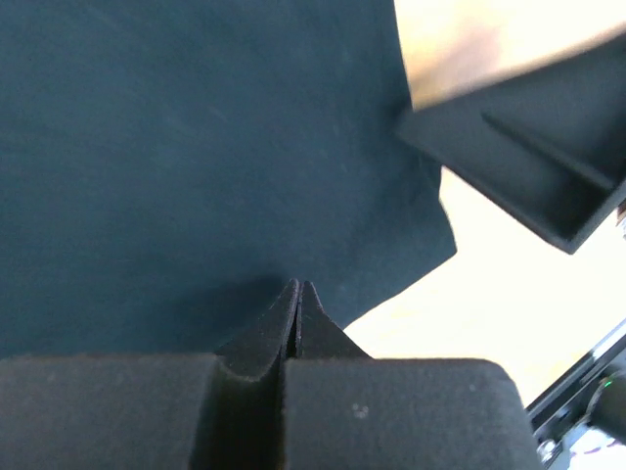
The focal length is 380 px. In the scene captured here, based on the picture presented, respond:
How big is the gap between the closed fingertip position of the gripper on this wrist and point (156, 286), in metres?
0.06

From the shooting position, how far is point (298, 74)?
167mm

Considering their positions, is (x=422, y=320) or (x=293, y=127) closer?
(x=293, y=127)

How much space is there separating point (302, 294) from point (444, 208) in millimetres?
143

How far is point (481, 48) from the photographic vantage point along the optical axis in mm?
218

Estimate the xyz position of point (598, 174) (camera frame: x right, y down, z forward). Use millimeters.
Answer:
(89, -20, 120)

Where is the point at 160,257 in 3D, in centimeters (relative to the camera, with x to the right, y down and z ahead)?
(-6.4, 0.7, 15.9)

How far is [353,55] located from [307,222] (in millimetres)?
81

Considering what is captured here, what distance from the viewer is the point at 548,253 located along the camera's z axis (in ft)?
0.98

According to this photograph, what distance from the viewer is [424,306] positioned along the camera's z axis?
0.26 metres

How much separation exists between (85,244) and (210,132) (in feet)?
0.21

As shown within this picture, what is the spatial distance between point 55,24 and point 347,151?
12.4 cm

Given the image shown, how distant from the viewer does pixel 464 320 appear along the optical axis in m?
0.28

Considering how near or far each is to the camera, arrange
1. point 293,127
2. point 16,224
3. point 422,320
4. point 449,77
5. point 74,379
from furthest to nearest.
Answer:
point 422,320 → point 449,77 → point 293,127 → point 16,224 → point 74,379

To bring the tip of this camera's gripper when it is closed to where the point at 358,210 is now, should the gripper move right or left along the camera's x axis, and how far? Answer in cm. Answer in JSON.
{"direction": "right", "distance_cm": 2.8}

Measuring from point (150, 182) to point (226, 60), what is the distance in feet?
0.19

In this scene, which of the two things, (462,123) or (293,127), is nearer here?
(462,123)

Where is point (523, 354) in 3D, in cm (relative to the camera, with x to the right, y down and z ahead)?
(17.8, 9.8, 32.4)

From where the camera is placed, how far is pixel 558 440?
14.98 inches

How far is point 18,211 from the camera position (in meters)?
0.13

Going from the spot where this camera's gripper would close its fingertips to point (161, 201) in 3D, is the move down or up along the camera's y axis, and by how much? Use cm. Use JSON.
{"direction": "up", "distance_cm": 3.4}

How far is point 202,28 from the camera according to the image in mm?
143

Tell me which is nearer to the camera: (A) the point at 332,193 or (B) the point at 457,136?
(B) the point at 457,136

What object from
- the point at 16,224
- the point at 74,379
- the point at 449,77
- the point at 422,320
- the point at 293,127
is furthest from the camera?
the point at 422,320

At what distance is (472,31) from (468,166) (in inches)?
4.45

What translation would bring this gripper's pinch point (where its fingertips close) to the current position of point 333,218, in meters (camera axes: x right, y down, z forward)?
(0.015, -0.029, 0.042)

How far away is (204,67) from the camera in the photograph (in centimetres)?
14.9
